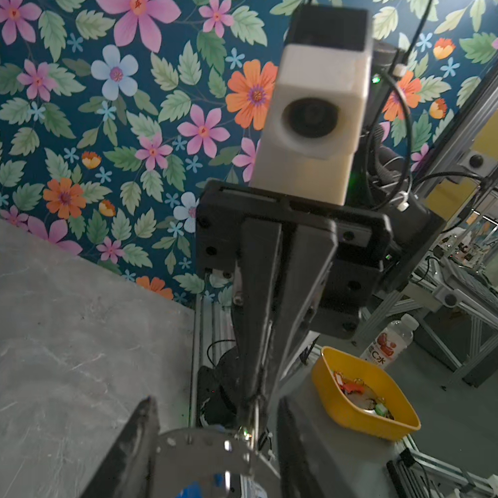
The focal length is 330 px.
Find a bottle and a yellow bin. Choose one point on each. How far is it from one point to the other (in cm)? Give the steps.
Bottle: pixel (394, 339), depth ~ 88.2 cm
Yellow bin: pixel (340, 362), depth ~ 82.0 cm
Offset across the image ~ 16.7 cm
Depth offset = 88.2 - 82.0 = 6.2 cm
Total distance = sqrt(offset across the image**2 + depth offset**2) = sqrt(16.7**2 + 6.2**2) = 17.8 cm
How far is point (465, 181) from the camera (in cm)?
66.9
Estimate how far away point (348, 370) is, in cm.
83.2
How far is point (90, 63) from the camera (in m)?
0.624
